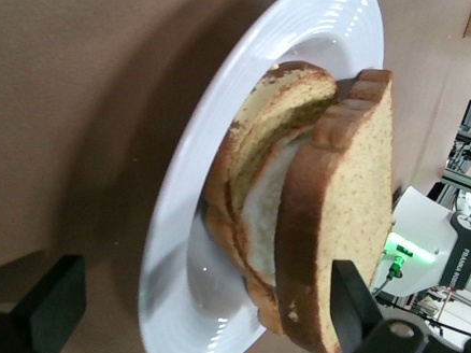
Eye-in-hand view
- depth reading for the plate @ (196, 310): 19.8 cm
- fingertip line-up move for the plate: 0.8 cm left and 2.9 cm down
- L/R of the bread @ (334, 210) w.r.t. gripper: right
- wrist cam up-down from the gripper's centerline to the bread @ (334, 210): 2.4 cm up
- remaining stroke from the gripper tips to the bread @ (334, 210): 1.5 cm
